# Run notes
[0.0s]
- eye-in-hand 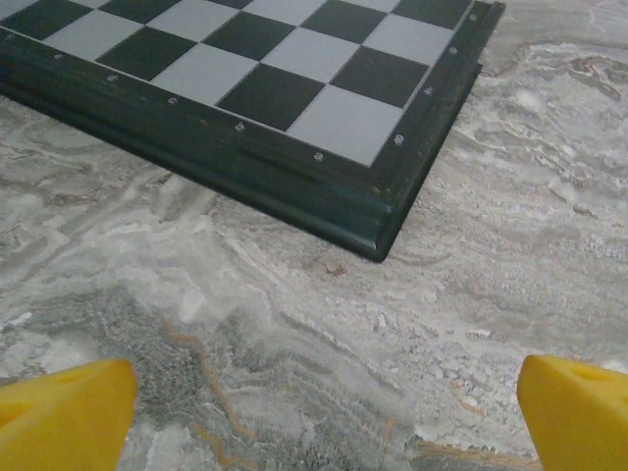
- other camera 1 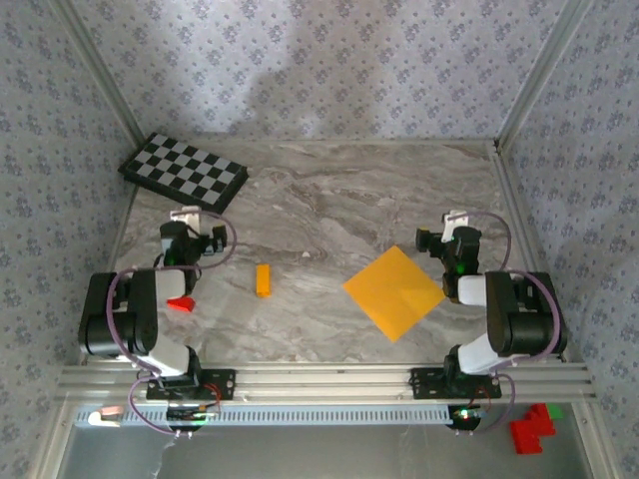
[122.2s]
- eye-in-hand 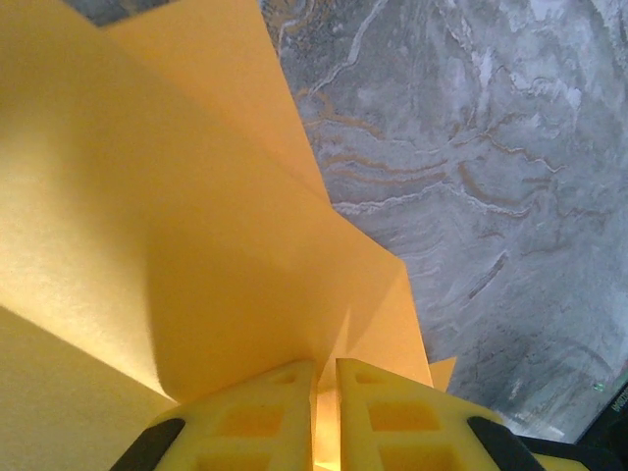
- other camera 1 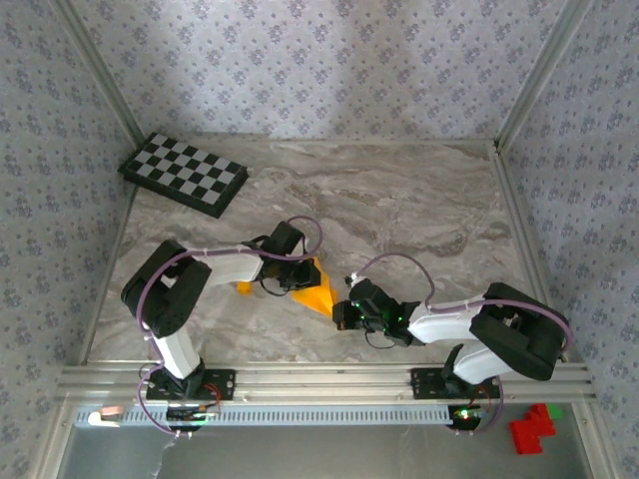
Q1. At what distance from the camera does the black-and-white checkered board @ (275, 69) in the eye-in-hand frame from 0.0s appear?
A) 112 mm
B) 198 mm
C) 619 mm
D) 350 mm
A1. B

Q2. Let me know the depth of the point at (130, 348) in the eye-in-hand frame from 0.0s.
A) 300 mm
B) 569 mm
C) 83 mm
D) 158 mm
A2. D

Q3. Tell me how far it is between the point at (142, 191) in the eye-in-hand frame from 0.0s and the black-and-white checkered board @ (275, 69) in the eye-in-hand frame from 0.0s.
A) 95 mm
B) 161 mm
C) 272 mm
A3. A

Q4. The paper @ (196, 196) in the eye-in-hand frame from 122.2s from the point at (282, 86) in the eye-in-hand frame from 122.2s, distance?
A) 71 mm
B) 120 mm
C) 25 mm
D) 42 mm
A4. C

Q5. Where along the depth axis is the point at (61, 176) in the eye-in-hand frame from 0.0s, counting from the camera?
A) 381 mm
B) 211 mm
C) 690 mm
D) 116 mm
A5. B

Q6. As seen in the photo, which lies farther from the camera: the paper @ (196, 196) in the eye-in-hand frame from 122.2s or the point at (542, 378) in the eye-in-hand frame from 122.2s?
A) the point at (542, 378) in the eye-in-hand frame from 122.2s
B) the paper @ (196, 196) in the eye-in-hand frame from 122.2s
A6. A

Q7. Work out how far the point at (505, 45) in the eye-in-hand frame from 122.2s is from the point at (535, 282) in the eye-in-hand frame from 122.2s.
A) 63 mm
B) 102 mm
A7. B

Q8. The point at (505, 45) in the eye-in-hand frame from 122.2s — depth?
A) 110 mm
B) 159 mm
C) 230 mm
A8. A

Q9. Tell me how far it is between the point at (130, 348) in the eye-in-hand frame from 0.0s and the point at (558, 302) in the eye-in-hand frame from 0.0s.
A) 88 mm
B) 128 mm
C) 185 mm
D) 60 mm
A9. C

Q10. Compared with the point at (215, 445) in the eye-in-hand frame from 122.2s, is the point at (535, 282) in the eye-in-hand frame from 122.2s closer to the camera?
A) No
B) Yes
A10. A

